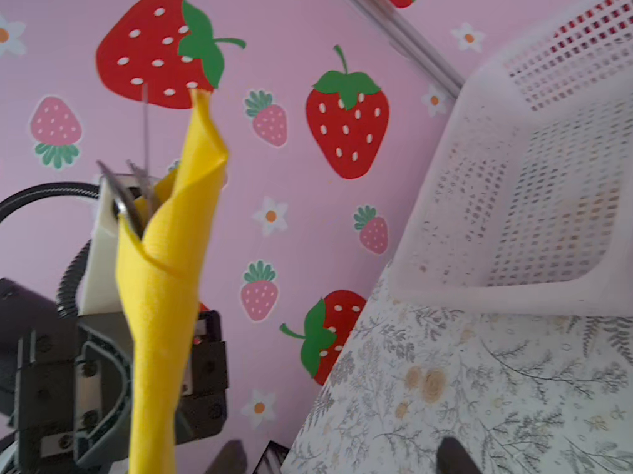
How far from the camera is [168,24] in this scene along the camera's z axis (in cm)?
67.7

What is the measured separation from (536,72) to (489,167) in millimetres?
127

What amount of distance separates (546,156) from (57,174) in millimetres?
682

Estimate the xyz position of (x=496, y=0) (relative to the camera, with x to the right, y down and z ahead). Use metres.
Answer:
(0.277, -0.341, 0.621)

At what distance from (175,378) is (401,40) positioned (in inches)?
30.36

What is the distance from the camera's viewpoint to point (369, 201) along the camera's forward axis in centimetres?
79.3

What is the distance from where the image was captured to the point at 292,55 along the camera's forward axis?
2.425 feet

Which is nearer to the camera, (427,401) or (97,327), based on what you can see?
(97,327)

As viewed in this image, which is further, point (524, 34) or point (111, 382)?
point (524, 34)

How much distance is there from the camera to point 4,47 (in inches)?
24.24

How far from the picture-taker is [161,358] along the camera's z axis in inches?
6.12

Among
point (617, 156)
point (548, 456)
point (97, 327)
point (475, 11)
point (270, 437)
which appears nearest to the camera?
point (97, 327)

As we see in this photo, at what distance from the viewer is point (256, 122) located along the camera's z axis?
2.377ft

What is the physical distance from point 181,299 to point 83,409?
0.10 m

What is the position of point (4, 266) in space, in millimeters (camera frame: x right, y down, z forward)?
(-441, 37, 628)

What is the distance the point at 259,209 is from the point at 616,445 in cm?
56.8

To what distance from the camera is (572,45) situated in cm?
47.2

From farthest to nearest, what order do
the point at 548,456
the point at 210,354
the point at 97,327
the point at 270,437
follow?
the point at 270,437
the point at 548,456
the point at 210,354
the point at 97,327

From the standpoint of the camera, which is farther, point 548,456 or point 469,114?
point 469,114

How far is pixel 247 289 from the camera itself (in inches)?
28.79

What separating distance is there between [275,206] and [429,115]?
35.6 centimetres

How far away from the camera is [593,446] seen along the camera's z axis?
0.31 m

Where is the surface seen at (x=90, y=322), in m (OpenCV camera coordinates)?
(-0.111, 0.039, 0.217)
